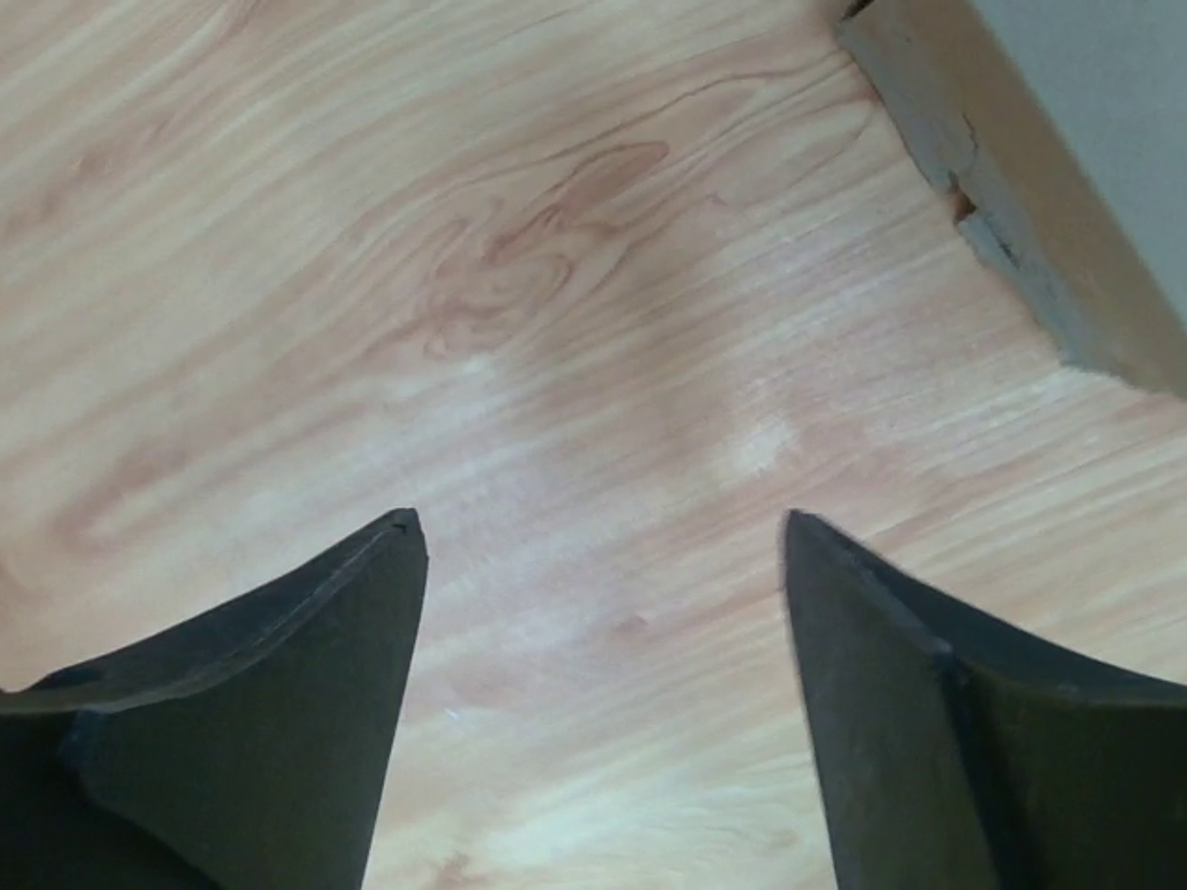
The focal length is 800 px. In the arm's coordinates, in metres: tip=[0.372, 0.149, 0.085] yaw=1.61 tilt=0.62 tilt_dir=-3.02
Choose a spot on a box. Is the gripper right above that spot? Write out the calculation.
Box: pixel (1154, 134)
Going straight down, the gripper lands at: (601, 437)
Error right in the image ≈ 0.103 m
Error up in the image ≈ 0.072 m
Image right, in the arm's axes = (cos(yaw), sin(yaw)) = (cos(1.61), sin(1.61)) = (-0.039, 0.999)
Image up, in the arm's axes = (-sin(yaw), cos(yaw)) = (-0.999, -0.039)
Move = error right · image right + error up · image up = 0.103 · (-0.039, 0.999) + 0.072 · (-0.999, -0.039) = (-0.076, 0.100) m
New position = tip + move = (0.372, 0.149) + (-0.076, 0.100) = (0.296, 0.249) m
Distance to move = √((-0.076)² + 0.100²) = 0.126 m
Lined up (within 0.02 m)? 0.126 ≥ 0.02, so no
